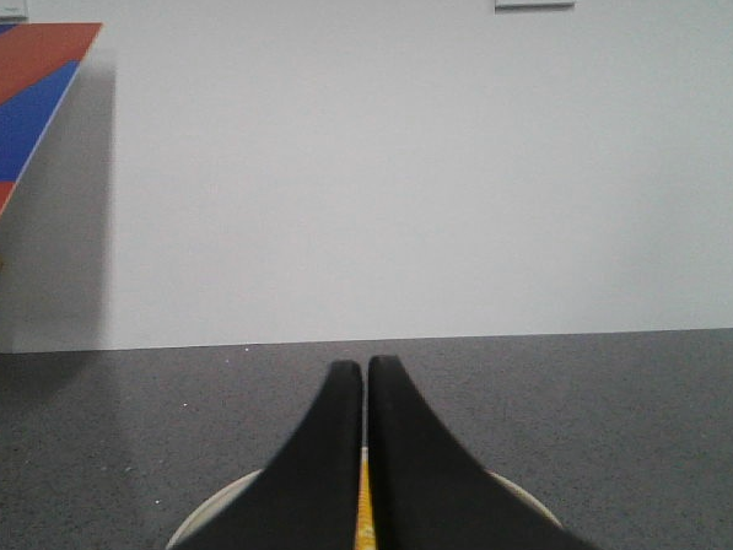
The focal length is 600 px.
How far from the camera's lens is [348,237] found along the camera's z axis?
68.2 centimetres

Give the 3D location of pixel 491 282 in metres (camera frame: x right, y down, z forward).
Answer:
(0.143, 0.009, 0.698)

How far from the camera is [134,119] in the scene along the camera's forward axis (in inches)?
25.35

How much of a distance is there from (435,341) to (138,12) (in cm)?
47.1

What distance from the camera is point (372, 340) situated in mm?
699

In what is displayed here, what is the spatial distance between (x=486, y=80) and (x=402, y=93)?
0.303 ft

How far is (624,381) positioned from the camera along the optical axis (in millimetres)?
558

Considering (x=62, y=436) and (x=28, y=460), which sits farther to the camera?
(x=62, y=436)

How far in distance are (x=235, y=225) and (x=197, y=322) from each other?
0.121 metres

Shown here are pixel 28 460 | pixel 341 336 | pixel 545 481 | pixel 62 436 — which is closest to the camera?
pixel 545 481

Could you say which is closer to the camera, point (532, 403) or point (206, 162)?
point (532, 403)

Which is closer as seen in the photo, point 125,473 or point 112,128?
point 125,473

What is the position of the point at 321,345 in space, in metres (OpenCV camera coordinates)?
(-0.052, 0.080, 0.684)

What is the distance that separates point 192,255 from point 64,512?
34.1 cm

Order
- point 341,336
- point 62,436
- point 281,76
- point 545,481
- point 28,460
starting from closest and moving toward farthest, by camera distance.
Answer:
point 545,481 < point 28,460 < point 62,436 < point 281,76 < point 341,336

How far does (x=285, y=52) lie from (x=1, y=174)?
30.3 cm

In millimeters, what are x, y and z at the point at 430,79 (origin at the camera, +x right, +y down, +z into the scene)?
(68, -211, 647)

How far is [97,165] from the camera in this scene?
65.3cm

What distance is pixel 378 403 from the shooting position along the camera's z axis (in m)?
0.097

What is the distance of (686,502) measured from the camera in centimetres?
37.4

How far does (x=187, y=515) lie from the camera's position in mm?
377

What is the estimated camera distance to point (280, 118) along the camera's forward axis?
2.133 ft

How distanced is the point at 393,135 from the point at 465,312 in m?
0.219
